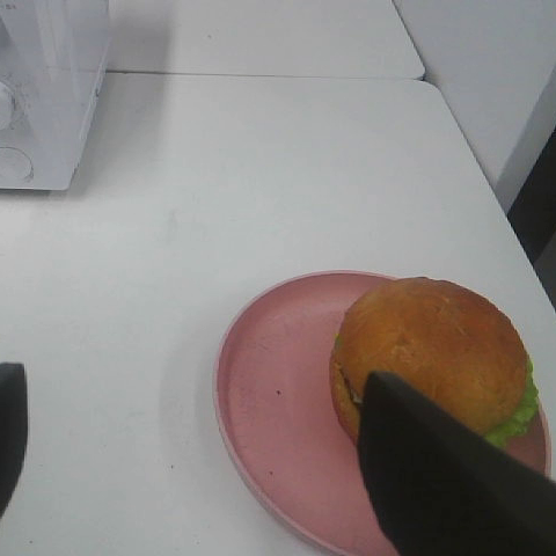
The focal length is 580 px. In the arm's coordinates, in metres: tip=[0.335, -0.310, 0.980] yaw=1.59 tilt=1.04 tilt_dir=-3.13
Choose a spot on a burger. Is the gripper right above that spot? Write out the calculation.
Burger: pixel (428, 330)
Going straight down, the gripper lands: below the image
Offset right in the image: about 0.127 m
Offset up in the image: about 0.112 m
Image right, in the arm's axes = (cos(yaw), sin(yaw)) = (cos(1.59), sin(1.59)) = (-0.019, 1.000)
Image up, in the arm's axes = (-sin(yaw), cos(yaw)) = (-1.000, -0.019)
Move = offset right * image right + offset up * image up = 0.127 * (-0.019, 1.000) + 0.112 * (-1.000, -0.019) = (-0.114, 0.125) m
Goal = tip + move = (0.335, -0.310) + (-0.114, 0.125) = (0.221, -0.185) m
Distance to move = sqrt((-0.114)^2 + 0.125^2) = 0.169 m
Lined up (within 0.02 m)? 0.169 >= 0.02, so no
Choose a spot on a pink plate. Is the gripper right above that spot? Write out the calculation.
Pink plate: pixel (291, 451)
Going straight down, the gripper lands: below the image
Offset right in the image: about 0.065 m
Offset up in the image: about 0.081 m
Image right, in the arm's axes = (cos(yaw), sin(yaw)) = (cos(1.59), sin(1.59)) = (-0.019, 1.000)
Image up, in the arm's axes = (-sin(yaw), cos(yaw)) = (-1.000, -0.019)
Move = offset right * image right + offset up * image up = 0.065 * (-0.019, 1.000) + 0.081 * (-1.000, -0.019) = (-0.082, 0.063) m
Goal = tip + move = (0.335, -0.310) + (-0.082, 0.063) = (0.253, -0.247) m
Distance to move = sqrt((-0.082)^2 + 0.063^2) = 0.103 m
Lined up (within 0.02 m)? 0.103 >= 0.02, so no
